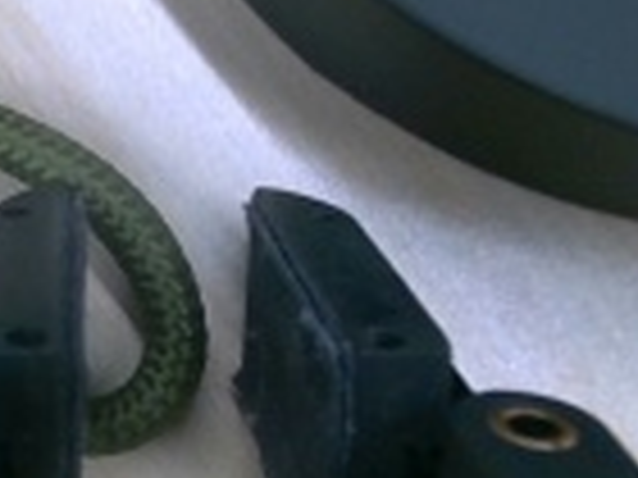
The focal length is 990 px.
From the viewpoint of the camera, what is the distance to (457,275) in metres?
0.119

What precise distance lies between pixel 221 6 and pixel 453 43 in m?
0.036

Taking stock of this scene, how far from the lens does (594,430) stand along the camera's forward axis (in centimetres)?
7.4

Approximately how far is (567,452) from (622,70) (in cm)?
6.4

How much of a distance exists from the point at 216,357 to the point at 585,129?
46 mm

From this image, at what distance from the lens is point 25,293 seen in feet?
0.248

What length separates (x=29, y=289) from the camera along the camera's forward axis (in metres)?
0.076

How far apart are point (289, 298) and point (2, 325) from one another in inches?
0.95

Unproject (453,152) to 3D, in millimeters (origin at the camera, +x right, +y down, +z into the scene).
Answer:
(14, -10, 119)

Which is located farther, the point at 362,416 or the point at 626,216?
the point at 626,216

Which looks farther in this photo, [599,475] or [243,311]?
[243,311]

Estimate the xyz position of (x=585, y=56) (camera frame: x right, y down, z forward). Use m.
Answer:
(0.029, -0.021, 0.123)

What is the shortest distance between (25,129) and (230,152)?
0.080 ft

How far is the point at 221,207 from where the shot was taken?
0.384ft

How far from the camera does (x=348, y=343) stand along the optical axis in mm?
76

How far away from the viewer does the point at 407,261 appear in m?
0.118

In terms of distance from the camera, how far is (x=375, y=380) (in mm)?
75

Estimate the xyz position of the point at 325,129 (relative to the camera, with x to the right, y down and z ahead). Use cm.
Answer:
(0.0, -1.3, 12.0)

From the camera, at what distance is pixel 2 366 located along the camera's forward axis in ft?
0.226

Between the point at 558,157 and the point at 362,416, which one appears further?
the point at 558,157
